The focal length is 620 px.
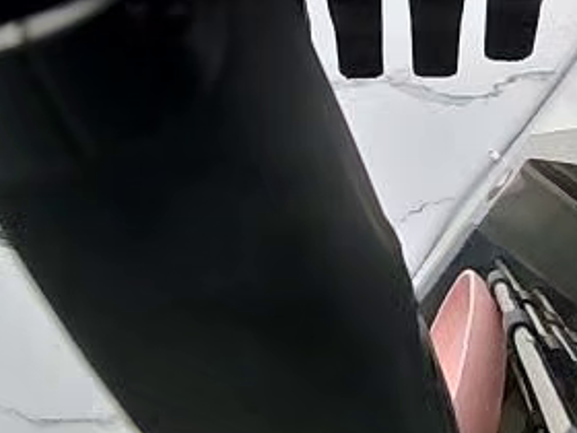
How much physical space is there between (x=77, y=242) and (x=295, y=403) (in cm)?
2.9

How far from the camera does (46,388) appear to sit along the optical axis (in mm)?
628

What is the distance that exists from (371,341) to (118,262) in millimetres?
28

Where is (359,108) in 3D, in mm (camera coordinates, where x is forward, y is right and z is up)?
(560, 63, 99)

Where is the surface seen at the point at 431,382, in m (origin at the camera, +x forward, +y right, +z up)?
(0.081, 0.018, -0.021)

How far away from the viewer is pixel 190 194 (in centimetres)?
5.5

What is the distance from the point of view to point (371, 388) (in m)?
0.072

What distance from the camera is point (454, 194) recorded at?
21.75 inches

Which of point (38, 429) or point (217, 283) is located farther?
point (38, 429)

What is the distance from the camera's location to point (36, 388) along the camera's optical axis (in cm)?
62.7

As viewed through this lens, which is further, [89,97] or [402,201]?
[402,201]

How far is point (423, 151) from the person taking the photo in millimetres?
553

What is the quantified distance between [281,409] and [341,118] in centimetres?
3.2

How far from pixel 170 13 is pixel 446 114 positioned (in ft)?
1.717

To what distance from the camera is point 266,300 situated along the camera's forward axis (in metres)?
0.062

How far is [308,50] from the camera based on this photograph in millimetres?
58

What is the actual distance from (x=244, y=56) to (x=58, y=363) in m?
0.620

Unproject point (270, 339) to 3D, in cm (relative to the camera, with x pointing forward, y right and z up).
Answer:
(6.5, -0.2, -1.2)

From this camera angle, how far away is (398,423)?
0.077m

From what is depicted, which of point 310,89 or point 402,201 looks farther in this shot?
point 402,201
